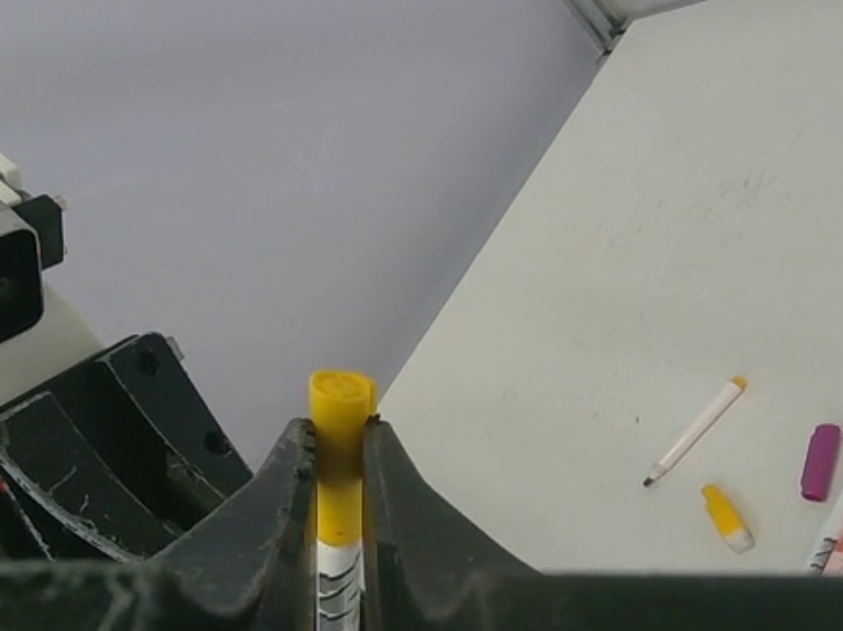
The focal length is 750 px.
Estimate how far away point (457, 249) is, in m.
0.851
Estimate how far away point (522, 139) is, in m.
0.862
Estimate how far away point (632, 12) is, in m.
0.823
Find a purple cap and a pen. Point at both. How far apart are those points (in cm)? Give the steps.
Purple cap: at (828, 437), depth ~ 39.2 cm
Pen: at (734, 389), depth ~ 45.3 cm
Gap across the image ~ 2.9 cm
Depth gap = 45.3 - 39.2 = 6.1 cm
Distance = sqrt(gap across the image**2 + depth gap**2) = sqrt(2.9**2 + 6.1**2) = 6.8 cm
